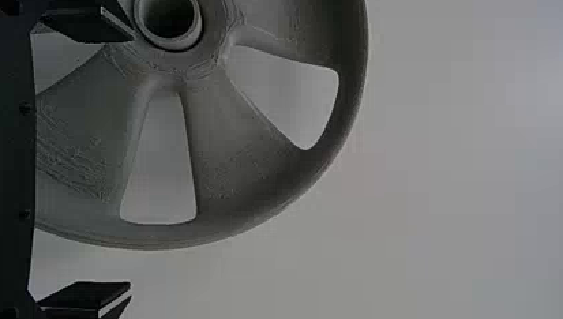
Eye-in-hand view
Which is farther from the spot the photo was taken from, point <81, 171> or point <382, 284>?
point <382, 284>
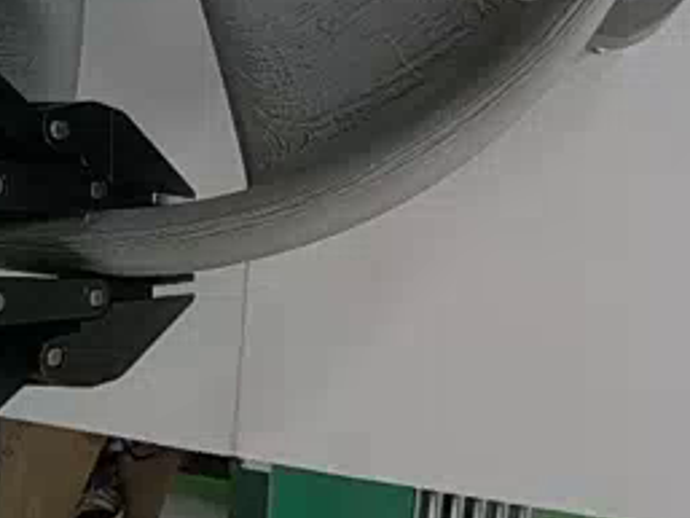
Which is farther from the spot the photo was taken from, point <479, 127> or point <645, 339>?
point <645, 339>
